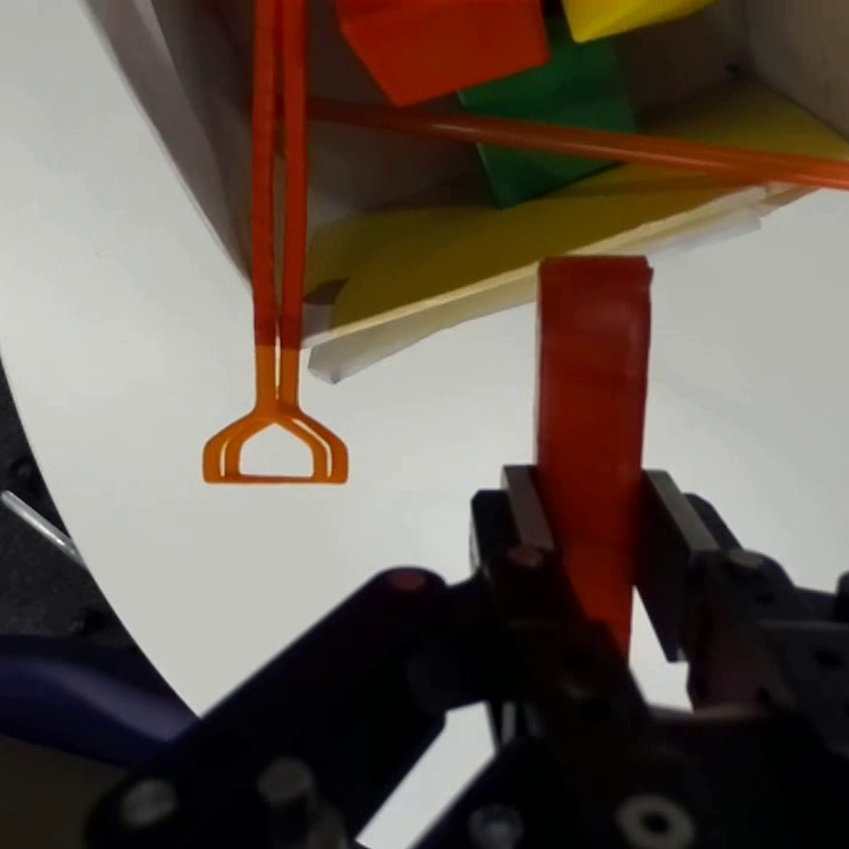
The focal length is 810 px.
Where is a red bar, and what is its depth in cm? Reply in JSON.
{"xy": [594, 376], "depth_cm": 15.1}
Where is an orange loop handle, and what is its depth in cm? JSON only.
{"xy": [275, 402], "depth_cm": 24.9}
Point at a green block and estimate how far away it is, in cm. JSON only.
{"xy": [568, 87], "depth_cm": 25.1}
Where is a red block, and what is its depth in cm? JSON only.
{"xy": [446, 47], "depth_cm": 21.9}
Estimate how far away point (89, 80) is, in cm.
29.7
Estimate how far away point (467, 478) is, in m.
0.404
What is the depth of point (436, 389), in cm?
37.4
